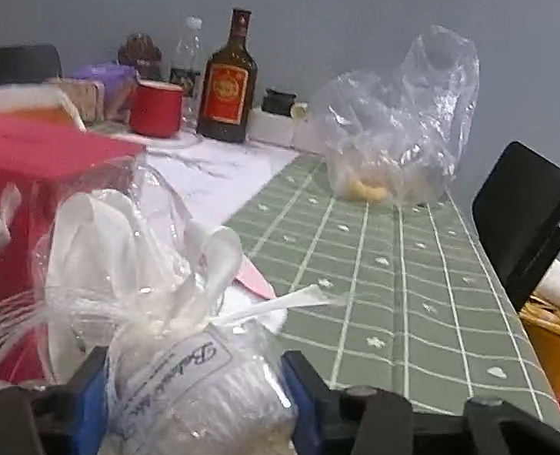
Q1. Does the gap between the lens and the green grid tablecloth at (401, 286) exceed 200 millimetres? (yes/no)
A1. Yes

